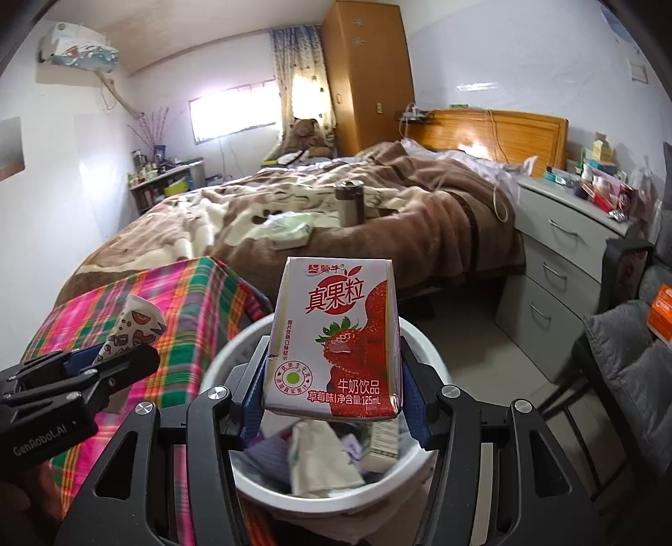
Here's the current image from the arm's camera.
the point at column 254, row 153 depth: 242.0 centimeters
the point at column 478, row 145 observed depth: 111.6 centimeters
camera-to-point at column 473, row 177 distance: 73.5 centimeters
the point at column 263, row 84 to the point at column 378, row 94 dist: 125.2 centimeters
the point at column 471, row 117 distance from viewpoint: 108.8 centimeters
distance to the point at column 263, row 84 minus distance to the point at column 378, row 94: 39.5 centimeters
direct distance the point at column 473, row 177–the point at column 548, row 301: 47.9 centimeters
